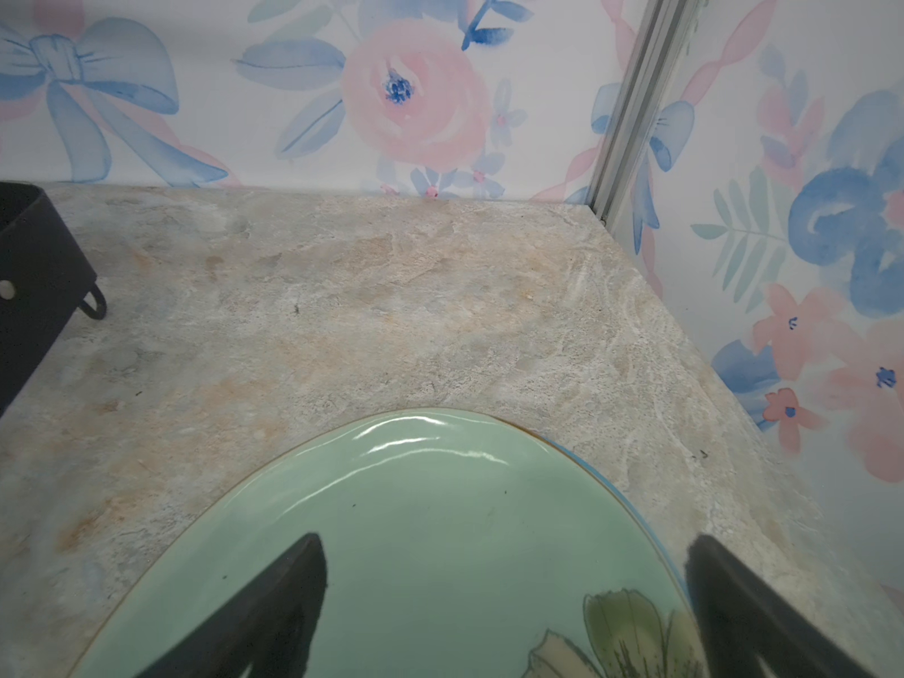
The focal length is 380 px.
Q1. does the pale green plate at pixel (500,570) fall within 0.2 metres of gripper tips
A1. yes

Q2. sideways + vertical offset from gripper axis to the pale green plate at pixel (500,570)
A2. 0.001 metres to the left, 0.069 metres down

